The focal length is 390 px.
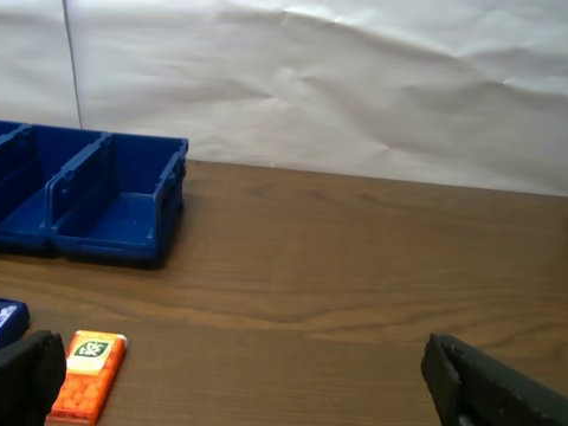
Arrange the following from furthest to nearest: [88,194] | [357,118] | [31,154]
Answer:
[357,118]
[31,154]
[88,194]

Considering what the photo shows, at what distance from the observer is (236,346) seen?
302 millimetres

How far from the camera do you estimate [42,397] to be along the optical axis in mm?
81

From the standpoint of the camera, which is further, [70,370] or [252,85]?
[252,85]

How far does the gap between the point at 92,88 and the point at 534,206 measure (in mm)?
673

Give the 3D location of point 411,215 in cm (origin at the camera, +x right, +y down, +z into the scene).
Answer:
(16.7, 0.4, 53.3)

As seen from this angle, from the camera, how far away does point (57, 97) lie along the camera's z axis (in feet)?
1.77

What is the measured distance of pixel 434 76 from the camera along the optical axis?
0.55m

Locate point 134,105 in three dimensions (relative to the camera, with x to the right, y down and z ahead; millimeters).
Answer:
(-220, -158, 552)

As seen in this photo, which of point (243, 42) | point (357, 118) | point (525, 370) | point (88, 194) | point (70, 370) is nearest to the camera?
point (70, 370)

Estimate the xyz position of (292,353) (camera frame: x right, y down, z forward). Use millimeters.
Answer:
(6, 110, 304)

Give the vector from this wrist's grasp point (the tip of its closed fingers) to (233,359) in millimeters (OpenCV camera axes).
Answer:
(-29, 79, 192)

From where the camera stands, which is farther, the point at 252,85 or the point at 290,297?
the point at 252,85

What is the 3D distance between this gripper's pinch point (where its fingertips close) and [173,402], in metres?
0.19

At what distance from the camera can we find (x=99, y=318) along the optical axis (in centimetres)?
30.2

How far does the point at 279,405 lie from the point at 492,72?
513mm

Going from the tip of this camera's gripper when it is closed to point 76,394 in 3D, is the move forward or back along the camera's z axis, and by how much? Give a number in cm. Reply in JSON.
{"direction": "forward", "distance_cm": 13.1}

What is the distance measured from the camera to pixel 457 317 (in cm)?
36.9

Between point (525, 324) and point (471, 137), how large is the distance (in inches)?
12.23

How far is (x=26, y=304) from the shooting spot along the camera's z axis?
0.30 m

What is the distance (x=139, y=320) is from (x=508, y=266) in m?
0.40

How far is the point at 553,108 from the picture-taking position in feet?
1.89

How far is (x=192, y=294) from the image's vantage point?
345 millimetres

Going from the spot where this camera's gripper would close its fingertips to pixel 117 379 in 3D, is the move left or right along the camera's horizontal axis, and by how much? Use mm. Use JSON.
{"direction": "left", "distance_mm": 107}

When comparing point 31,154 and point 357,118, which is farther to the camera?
point 357,118

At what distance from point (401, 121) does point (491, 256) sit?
0.731 feet
